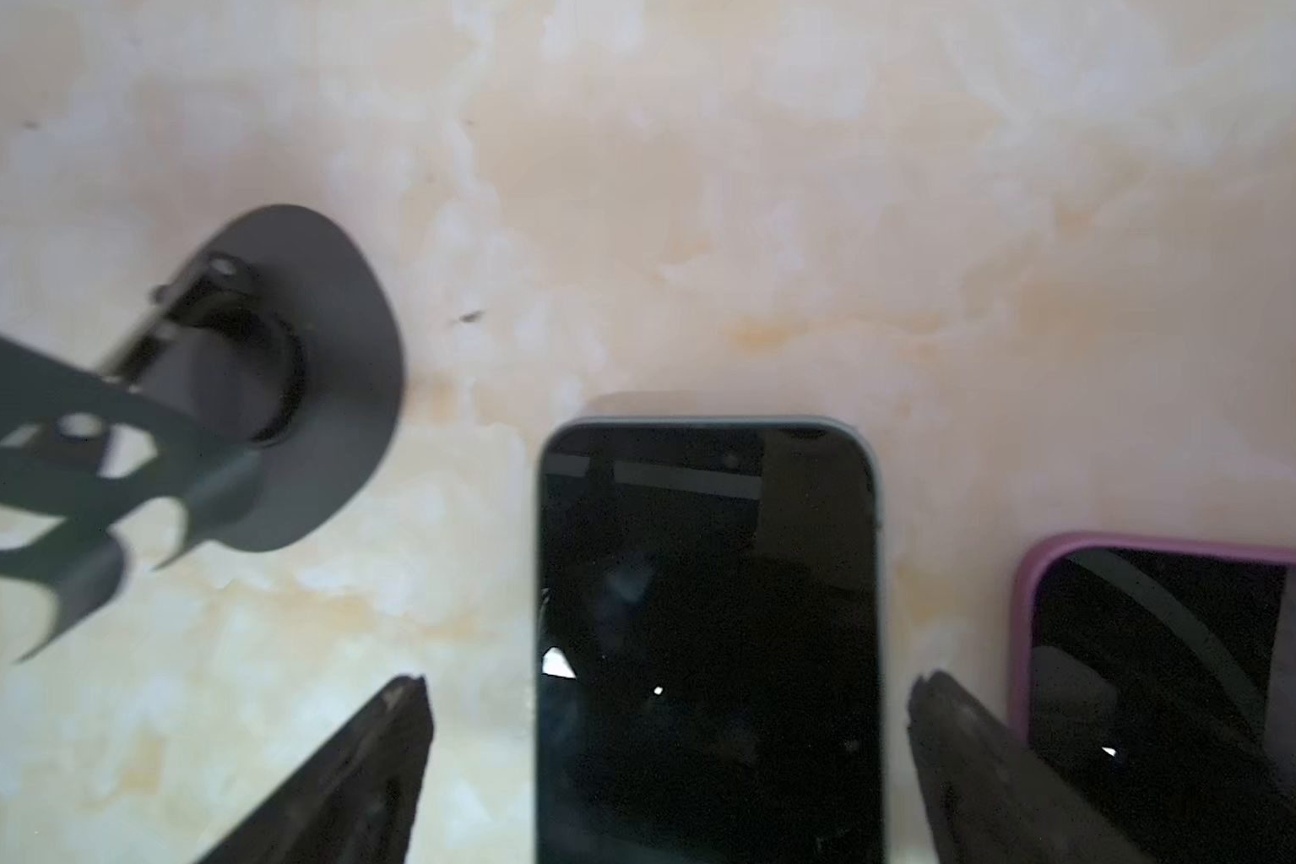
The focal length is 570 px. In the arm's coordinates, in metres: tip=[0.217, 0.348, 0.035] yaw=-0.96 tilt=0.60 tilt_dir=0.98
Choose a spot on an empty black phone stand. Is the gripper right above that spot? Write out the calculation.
Empty black phone stand: at (280, 385)
Where the gripper would land: (691, 664)
Error right in the image ≈ -0.106 m
Error up in the image ≈ 0.055 m
Image right, in the arm's axes = (cos(yaw), sin(yaw)) = (cos(-0.96), sin(-0.96)) = (0.574, -0.819)
Image up, in the arm's axes = (-sin(yaw), cos(yaw)) = (0.819, 0.574)
Move = error right × image right + error up × image up = -0.106 × (0.574, -0.819) + 0.055 × (0.819, 0.574) = (-0.016, 0.118) m
New position = tip + move = (0.217, 0.348) + (-0.016, 0.118) = (0.201, 0.466) m
Distance to move = √((-0.016)² + 0.118²) = 0.119 m
Lined up (within 0.02 m)? 0.119 ≥ 0.02, so no
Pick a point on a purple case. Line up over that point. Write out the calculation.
Purple case: at (1174, 665)
Where the gripper would land: (691, 664)
Error right in the image ≈ 0.083 m
Error up in the image ≈ 0.008 m
Image right, in the arm's axes = (cos(yaw), sin(yaw)) = (cos(-0.96), sin(-0.96)) = (0.574, -0.819)
Image up, in the arm's axes = (-sin(yaw), cos(yaw)) = (0.819, 0.574)
Move = error right × image right + error up × image up = 0.083 × (0.574, -0.819) + 0.008 × (0.819, 0.574) = (0.054, -0.063) m
New position = tip + move = (0.217, 0.348) + (0.054, -0.063) = (0.271, 0.285) m
Distance to move = √(0.054² + (-0.063)²) = 0.083 m
Lined up already (within 0.02 m)? 0.083 ≥ 0.02, so no
